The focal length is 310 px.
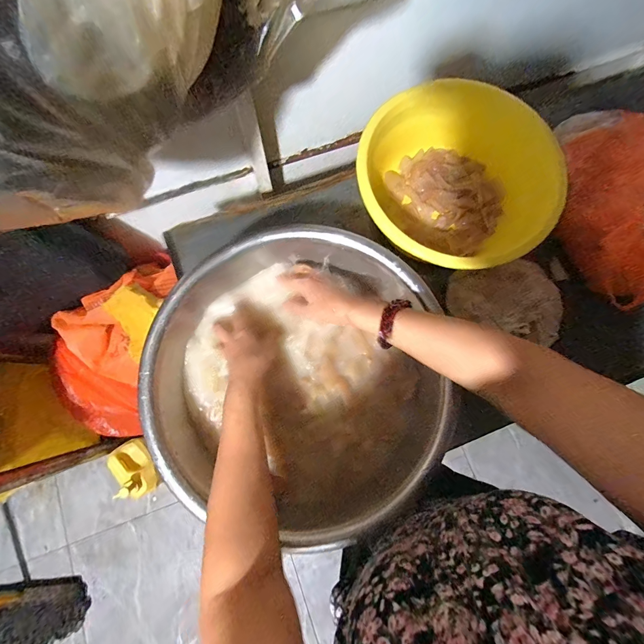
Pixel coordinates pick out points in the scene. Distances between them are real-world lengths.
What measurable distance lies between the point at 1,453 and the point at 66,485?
22.48 inches

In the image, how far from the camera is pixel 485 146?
614 mm

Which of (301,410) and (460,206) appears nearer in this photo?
(301,410)

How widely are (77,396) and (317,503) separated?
813 millimetres

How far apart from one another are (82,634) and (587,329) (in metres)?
2.117

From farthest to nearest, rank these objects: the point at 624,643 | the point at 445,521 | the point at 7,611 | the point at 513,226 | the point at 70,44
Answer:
1. the point at 7,611
2. the point at 513,226
3. the point at 445,521
4. the point at 70,44
5. the point at 624,643

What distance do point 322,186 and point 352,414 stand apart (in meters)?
0.482

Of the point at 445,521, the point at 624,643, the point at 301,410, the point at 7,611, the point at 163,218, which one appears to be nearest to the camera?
the point at 624,643

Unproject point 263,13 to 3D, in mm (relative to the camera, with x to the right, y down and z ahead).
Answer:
(-63, -329, 331)

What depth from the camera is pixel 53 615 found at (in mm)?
1255

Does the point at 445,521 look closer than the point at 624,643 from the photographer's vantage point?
No

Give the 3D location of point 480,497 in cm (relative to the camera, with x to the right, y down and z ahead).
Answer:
(15.4, 17.1, 30.2)

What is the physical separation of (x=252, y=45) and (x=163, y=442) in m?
0.502

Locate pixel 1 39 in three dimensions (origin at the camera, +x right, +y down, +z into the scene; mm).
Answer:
(-176, -155, 170)

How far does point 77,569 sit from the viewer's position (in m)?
1.290

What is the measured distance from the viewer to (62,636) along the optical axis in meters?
1.276

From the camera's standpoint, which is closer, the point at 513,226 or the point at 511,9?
the point at 513,226

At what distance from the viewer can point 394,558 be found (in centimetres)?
29.3

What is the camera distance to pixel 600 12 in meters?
1.073

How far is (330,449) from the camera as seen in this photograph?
49.1 cm

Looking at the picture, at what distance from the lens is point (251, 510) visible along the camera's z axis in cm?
32.9

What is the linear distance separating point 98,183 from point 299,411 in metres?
0.386

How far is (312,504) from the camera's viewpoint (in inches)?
18.87
